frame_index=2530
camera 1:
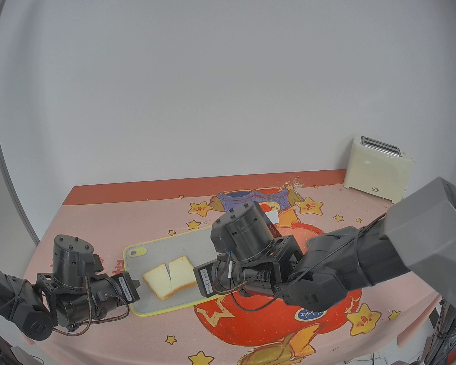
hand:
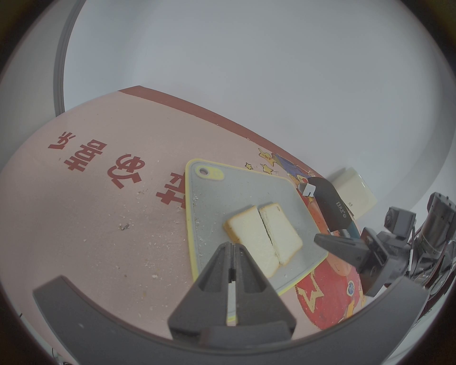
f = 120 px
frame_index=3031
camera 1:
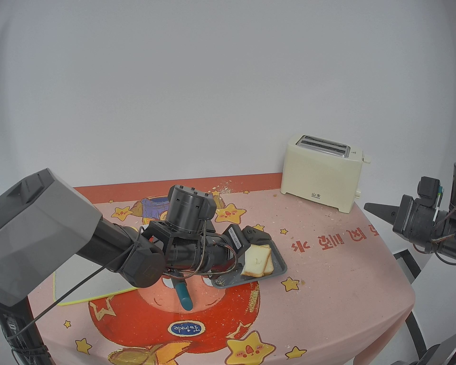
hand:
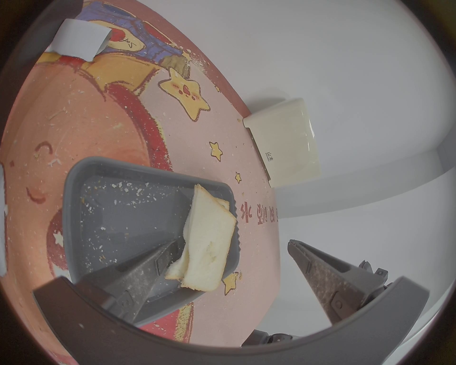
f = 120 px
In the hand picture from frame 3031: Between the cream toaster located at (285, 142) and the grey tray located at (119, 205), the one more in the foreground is the grey tray.
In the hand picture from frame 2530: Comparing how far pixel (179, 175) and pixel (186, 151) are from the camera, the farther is pixel (186, 151).
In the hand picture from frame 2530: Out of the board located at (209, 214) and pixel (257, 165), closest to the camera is the board located at (209, 214).
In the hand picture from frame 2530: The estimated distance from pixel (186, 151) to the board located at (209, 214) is 0.116 meters.
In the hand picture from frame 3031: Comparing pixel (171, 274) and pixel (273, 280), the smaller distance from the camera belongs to pixel (171, 274).
